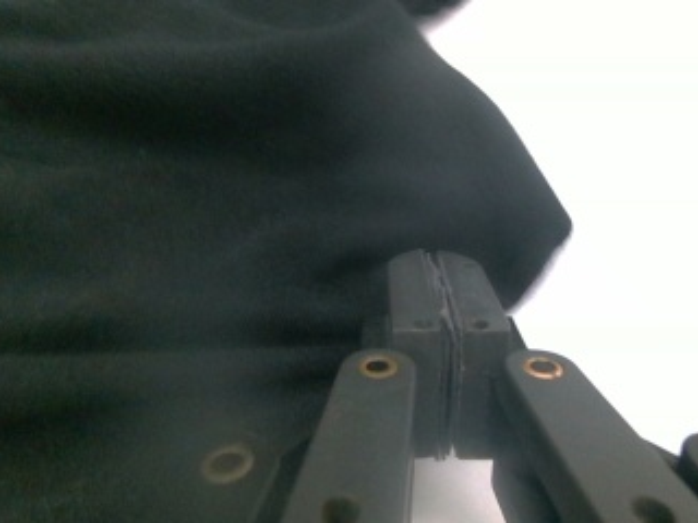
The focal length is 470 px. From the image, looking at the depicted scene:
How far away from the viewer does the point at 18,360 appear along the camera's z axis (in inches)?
4.17

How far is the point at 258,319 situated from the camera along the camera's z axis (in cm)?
11.7

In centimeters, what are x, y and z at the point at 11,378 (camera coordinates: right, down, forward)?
(-7.0, 2.4, 10.3)

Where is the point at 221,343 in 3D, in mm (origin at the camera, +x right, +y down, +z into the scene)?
(-29, 19, 113)

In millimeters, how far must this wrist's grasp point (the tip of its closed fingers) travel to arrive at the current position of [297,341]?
32

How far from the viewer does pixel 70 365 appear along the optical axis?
0.10 meters

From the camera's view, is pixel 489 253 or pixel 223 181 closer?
pixel 489 253

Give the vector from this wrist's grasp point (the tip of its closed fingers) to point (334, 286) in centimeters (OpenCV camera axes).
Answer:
(-2.1, -0.2, 1.2)

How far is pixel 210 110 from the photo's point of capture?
5.88 inches

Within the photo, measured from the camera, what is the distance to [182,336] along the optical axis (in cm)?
11.2

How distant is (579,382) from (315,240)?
8.2 cm

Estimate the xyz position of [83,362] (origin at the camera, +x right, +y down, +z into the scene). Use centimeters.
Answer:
(-5.6, 2.2, 10.5)

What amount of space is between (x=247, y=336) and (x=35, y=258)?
0.201 ft

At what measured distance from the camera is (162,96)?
0.15 meters

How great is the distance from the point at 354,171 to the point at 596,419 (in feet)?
0.35

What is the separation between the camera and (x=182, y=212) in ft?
0.45

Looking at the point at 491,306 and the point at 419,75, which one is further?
the point at 419,75

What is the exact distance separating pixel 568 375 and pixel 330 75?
11.6 centimetres

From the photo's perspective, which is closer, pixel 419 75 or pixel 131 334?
pixel 131 334

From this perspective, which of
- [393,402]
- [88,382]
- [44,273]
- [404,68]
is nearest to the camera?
[393,402]

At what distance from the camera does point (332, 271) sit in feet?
0.41

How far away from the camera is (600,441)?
0.177ft

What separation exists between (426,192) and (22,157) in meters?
0.13

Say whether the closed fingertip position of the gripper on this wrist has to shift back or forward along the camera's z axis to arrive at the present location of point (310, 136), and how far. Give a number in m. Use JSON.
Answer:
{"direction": "forward", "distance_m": 0.040}

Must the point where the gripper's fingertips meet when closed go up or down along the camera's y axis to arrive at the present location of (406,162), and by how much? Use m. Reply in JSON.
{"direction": "up", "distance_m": 0.038}

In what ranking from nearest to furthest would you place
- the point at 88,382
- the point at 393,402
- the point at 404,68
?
the point at 393,402 < the point at 88,382 < the point at 404,68

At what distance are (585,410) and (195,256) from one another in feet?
0.33
